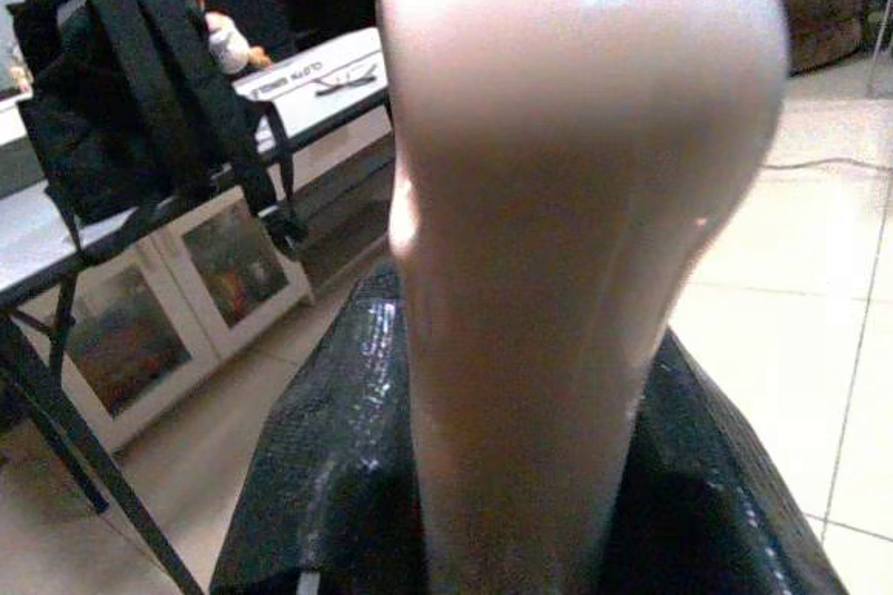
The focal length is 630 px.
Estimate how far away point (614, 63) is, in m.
0.05
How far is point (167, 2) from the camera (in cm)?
74.7
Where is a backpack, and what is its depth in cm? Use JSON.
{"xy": [134, 121], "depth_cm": 78.6}
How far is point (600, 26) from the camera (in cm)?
5.1
